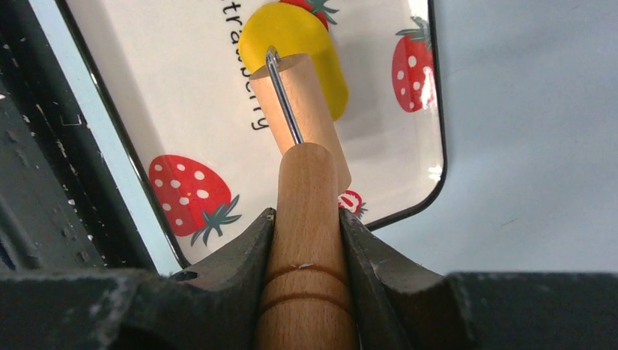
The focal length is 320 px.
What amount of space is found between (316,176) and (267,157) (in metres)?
0.152

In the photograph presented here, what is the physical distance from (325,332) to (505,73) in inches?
13.37

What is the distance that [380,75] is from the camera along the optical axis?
0.287m

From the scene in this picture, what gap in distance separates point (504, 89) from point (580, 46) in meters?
0.101

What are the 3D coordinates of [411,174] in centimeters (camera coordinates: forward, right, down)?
(32.5, 10.3, -0.1)

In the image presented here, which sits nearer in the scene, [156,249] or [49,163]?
[49,163]

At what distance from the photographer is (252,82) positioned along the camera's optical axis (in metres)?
0.194

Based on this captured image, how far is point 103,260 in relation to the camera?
0.266 metres

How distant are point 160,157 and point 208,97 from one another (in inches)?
2.38

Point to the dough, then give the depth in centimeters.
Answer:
(288, 29), 24.9 centimeters

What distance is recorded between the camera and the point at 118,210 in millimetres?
264

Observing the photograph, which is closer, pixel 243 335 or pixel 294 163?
pixel 243 335

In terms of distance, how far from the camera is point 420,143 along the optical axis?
31.6 cm

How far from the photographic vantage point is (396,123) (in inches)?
11.99

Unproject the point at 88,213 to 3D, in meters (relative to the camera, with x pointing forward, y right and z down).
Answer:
(0.255, -0.177, 0.031)

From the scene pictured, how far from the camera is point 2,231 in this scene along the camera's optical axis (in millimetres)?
238

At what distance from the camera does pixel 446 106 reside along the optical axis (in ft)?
1.041

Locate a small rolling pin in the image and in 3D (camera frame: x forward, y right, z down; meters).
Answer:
[306, 243], at (0.109, -0.001, 0.023)

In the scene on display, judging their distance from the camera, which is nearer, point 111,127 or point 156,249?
point 111,127
